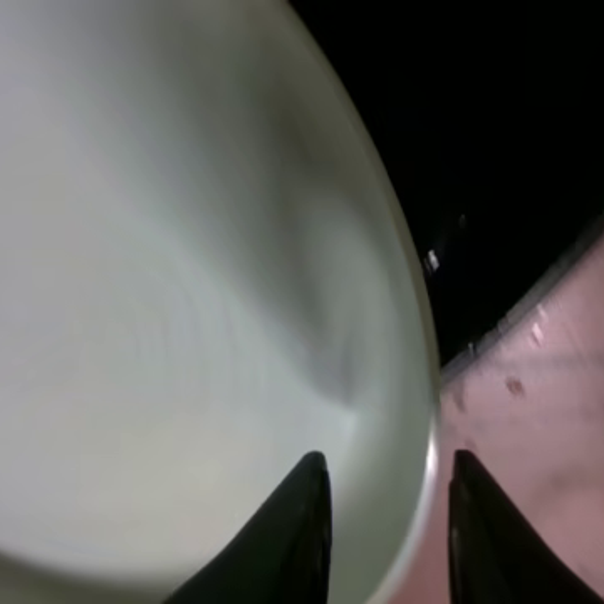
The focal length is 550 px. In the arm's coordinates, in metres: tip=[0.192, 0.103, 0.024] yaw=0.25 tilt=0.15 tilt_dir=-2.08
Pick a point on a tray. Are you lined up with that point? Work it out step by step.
Tray: at (556, 136)
Spot straight below the gripper: (399, 371)
Error right in the picture ≈ 0.026 m
Error up in the picture ≈ 0.055 m
Picture right, in the arm's axes = (cos(yaw), sin(yaw)) = (cos(0.25), sin(0.25)) = (0.969, 0.247)
Picture up, in the arm's axes = (-sin(yaw), cos(yaw)) = (-0.247, 0.969)
Move = error right · picture right + error up · picture up = 0.026 · (0.969, 0.247) + 0.055 · (-0.247, 0.969) = (0.012, 0.060) m
Target = tip + move = (0.192, 0.103) + (0.012, 0.060) = (0.204, 0.163) m
Distance to move = √(0.012² + 0.060²) = 0.061 m
Lined up (within 0.02 m)? 0.061 ≥ 0.02, so no
